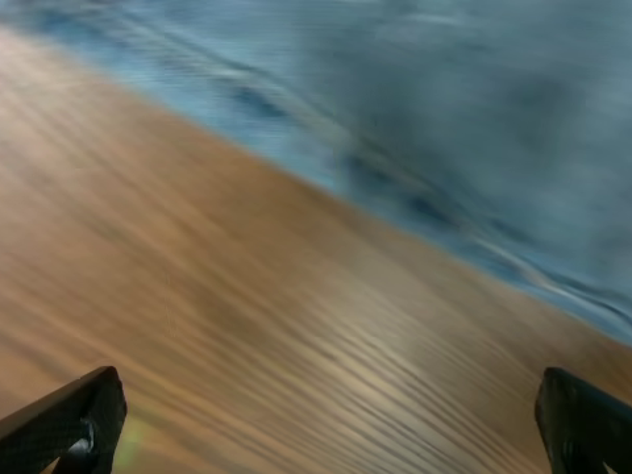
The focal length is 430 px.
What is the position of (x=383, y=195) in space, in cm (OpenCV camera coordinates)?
(2.0, -1.2, 12.6)

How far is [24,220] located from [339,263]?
10.1cm

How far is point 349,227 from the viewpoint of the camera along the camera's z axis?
13.4cm

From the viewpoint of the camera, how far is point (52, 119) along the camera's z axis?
0.382 feet

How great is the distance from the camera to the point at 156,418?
210 millimetres

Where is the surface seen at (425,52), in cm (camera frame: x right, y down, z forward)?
(2.6, -4.4, 10.0)

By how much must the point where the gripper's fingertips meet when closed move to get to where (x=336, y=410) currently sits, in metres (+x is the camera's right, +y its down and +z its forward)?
(0.006, 0.047, 0.103)

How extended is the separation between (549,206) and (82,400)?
0.128 metres

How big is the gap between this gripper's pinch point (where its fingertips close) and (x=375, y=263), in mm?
56

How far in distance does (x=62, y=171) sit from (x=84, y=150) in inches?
0.44

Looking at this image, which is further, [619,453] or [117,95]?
[117,95]

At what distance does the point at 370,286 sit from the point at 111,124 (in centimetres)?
9.3

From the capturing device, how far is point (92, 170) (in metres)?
0.126

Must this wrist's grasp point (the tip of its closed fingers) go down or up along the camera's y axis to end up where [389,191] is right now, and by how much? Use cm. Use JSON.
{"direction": "up", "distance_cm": 4.7}

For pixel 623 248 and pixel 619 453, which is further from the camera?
pixel 623 248

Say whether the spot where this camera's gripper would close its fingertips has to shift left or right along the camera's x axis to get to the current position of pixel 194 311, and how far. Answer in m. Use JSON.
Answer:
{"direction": "left", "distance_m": 0.048}

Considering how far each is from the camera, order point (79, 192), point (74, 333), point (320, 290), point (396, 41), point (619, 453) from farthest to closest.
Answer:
point (74, 333)
point (320, 290)
point (79, 192)
point (396, 41)
point (619, 453)

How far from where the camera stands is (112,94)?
0.366ft

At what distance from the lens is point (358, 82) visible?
0.347 ft

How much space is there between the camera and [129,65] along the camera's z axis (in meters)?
0.106

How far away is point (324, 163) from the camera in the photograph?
0.394 feet

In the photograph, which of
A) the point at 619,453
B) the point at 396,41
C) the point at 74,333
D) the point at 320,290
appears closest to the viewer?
the point at 619,453

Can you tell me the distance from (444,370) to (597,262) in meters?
0.073

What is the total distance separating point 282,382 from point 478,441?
4.27 inches

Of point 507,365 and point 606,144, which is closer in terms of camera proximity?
point 606,144

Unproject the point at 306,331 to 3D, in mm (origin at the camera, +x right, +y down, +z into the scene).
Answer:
(-4, 36, 165)

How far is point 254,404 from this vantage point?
0.198 metres
